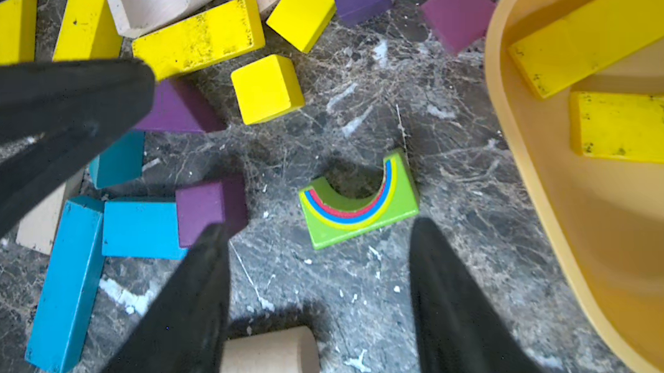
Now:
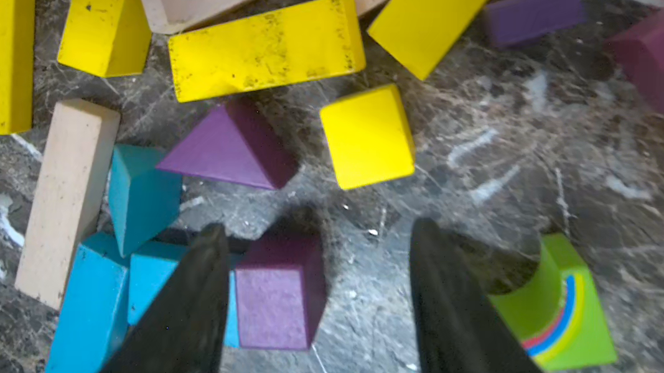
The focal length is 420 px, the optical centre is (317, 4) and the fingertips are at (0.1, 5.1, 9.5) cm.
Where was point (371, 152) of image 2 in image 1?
[264, 97]
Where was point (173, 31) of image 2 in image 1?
[135, 35]
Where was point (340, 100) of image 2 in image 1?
[244, 66]
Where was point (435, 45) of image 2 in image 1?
[310, 27]
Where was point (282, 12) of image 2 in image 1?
[207, 12]
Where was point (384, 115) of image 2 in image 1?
[272, 72]
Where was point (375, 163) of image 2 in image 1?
[266, 104]
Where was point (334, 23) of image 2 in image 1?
[239, 15]
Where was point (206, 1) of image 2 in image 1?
[159, 13]
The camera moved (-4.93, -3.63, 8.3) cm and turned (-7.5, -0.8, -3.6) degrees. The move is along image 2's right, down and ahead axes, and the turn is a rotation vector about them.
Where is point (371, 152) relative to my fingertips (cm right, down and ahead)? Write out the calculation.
Match in image 1: (264, 97)
Lens distortion: small
Corrected for the turn = (264, 97) rotated by (7.5, 0.8, 3.6) degrees = (267, 37)
Shift in y = 37 − 152 = -115 px
Pixels from centre = 37 − 4 = 33 px
Depth = (focal length × move down − pixels from centre × move ahead) / shift = (420 × (-3.63) − 33 × 8.3) / (-115) = (-1524.6 − 273.9) / (-115) = -1798.5 / (-115) = 15.6 cm
Right of the camera ≈ 2.0 cm
Down from the camera ≈ 5.1 cm
Offset = (right, down, depth) − fingertips = (2.0, 5.1, 15.6) − (0.1, 5.1, 9.5) = (1.9, 0.0, 6.1) cm
Would closing now pinch that exact spot? no
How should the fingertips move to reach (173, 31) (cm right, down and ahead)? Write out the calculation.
Match in image 1: (135, 35)
Lens distortion: small
Corrected for the turn = (135, 35) rotated by (7.5, 0.8, 3.6) degrees = (142, -31)
Shift in y = -31 − 31 = -62 px
Pixels from centre = -31 − 4 = -35 px
Depth = (focal length × move down − pixels from centre × move ahead) / shift = (420 × (-3.63) − (-35) × 8.3) / (-62) = (-1524.6 − (-290.5)) / (-62) = -1234.1 / (-62) = 19.9 cm
Right of the camera = (x − centre x) × depth / focal length = (173 − 317) × 19.9 / 420 = -6.8 cm
Down from the camera = (y − centre y) × depth / focal length = (31 − 4) × 19.9 / 420 = 1.3 cm
Offset = (right, down, depth) − fingertips = (-6.8, 1.3, 19.9) − (0.1, 5.1, 9.5) = (-6.9, -3.8, 10.4) cm
Would closing now pinch that exact spot? no
